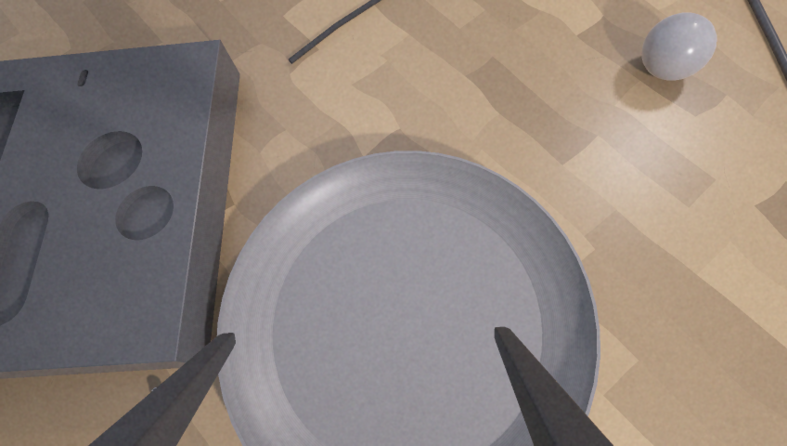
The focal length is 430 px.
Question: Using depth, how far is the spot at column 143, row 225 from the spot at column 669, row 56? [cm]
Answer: about 32.7cm

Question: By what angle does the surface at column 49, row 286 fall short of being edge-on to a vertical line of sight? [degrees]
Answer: about 90 degrees

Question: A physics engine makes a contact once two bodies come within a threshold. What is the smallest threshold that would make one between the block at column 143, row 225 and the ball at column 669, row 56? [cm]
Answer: about 27.5cm

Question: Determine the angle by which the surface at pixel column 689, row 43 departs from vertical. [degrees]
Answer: about 51 degrees

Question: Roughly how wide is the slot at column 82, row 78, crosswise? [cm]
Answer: about 0.5cm

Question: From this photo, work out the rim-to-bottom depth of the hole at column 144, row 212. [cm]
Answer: about 0.7cm

